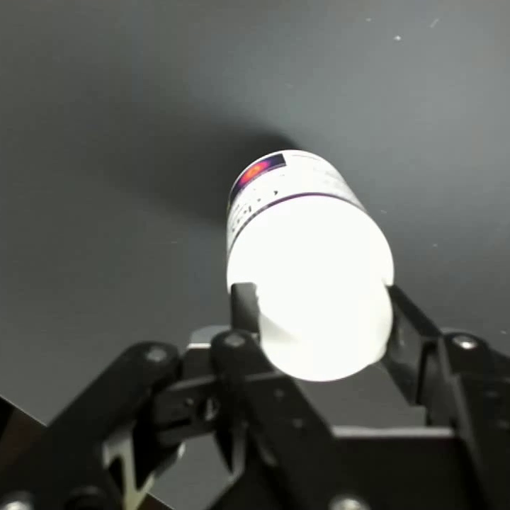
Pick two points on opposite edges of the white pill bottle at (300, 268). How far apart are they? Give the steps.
True size ≈ 4.5 cm
Opposite edges: (257, 292), (378, 227)
Size in the image = √((378 - 257)² + (292 - 227)²) = 137 px
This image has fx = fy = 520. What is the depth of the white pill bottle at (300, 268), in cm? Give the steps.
Depth = focal length · true size / size in the image = 520 · 4.5 / 137 = 17.1 cm
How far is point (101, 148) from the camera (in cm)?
25.6
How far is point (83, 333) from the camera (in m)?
0.309
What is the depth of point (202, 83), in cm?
24.3
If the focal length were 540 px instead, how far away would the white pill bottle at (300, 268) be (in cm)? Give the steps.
Depth = focal length · true size / size in the image = 540 · 4.5 / 137 = 17.7 cm
